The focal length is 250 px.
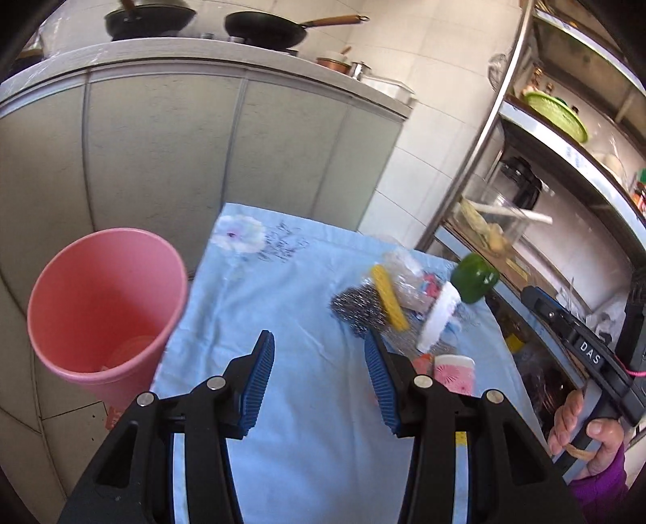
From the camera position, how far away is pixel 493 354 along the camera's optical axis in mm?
327

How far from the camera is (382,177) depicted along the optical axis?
1.125 metres

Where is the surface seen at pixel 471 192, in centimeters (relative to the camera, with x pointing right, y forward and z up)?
(42.2, 58.2, 22.7)

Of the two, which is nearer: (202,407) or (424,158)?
(202,407)

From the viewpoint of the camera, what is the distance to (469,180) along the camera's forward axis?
520 millimetres

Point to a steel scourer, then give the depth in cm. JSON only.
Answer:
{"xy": [355, 308], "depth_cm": 27.1}

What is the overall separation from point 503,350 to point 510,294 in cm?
23.0

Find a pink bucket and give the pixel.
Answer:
(101, 306)

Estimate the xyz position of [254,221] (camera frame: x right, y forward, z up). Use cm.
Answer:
(-10.1, 36.6, 8.0)

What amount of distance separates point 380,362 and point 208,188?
0.680m

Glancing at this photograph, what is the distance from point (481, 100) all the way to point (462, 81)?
0.122 m

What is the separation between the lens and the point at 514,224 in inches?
21.13

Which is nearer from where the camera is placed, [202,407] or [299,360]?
[202,407]

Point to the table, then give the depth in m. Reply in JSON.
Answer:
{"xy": [283, 290], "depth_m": 0.295}

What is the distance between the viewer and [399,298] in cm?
29.8

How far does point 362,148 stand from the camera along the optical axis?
0.904 meters

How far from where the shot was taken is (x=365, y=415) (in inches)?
8.22

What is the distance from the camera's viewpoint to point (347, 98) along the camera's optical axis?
682 mm

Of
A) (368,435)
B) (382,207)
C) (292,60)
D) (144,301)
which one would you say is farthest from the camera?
(382,207)

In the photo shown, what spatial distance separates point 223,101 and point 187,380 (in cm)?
60.1
